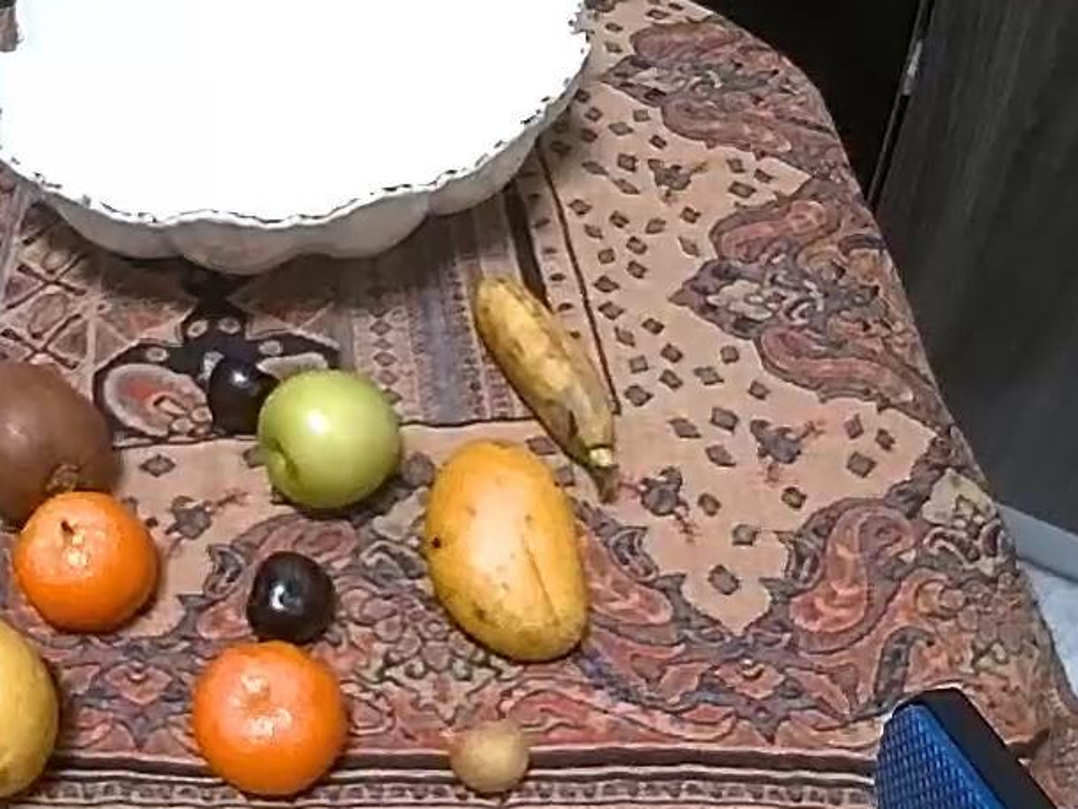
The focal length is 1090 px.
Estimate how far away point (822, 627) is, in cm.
34.1
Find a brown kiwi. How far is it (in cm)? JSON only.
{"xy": [27, 438], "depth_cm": 35.8}
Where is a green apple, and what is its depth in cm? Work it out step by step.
Position in the image: (328, 438)
Opposite edges: (307, 369), (351, 508)
Span in pixels = √((351 − 307)² + (508 − 369)²) = 146 px
True span ≈ 4.9 cm
Depth = focal length × true span ÷ span in pixels = 1090 × 4.9 ÷ 146 = 36.6 cm
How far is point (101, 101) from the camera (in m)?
0.518
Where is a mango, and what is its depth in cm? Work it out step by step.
Position in the image: (507, 553)
Opposite edges: (486, 440), (519, 662)
Span in pixels = √((519 − 486)² + (662 − 440)²) = 224 px
True span ≈ 7.3 cm
Depth = focal length × true span ÷ span in pixels = 1090 × 7.3 ÷ 224 = 35.5 cm
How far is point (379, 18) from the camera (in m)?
0.547
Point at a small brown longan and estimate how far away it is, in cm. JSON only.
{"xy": [492, 755], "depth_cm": 30.3}
